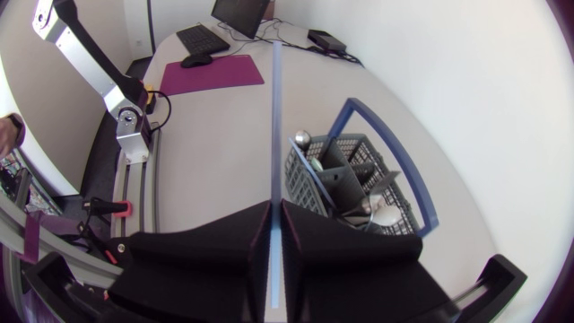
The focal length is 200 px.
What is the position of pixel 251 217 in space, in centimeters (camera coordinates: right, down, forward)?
(-1.0, 2.4, 7.1)

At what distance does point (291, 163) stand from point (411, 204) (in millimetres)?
333

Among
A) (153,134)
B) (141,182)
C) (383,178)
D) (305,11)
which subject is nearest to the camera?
(383,178)

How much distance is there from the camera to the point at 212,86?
59.9cm

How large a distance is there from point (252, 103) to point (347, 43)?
0.781 m

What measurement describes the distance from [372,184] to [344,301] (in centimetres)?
35.2

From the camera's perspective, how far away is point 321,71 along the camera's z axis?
0.780m

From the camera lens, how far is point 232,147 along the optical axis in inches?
17.86

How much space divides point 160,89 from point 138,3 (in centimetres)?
223.1

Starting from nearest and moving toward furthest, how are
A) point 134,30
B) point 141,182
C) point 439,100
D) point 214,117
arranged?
1. point 141,182
2. point 214,117
3. point 439,100
4. point 134,30

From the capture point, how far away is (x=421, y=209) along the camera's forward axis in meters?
0.170

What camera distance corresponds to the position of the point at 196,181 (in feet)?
1.256

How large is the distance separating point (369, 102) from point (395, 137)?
0.531 metres

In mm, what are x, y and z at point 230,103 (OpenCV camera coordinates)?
(-138, -134, 554)

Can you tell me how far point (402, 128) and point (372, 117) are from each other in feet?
1.587

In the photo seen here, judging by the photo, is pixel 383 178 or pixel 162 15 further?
pixel 162 15

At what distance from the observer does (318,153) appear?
374 mm

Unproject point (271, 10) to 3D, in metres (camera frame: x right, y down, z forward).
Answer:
(-0.081, -1.498, 1.795)

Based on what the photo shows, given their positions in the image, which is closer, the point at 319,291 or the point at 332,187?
the point at 319,291

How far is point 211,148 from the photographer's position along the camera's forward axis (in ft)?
1.453

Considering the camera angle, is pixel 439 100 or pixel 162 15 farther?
pixel 162 15

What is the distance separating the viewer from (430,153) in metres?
0.560

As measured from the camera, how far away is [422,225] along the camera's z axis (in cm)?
37.9
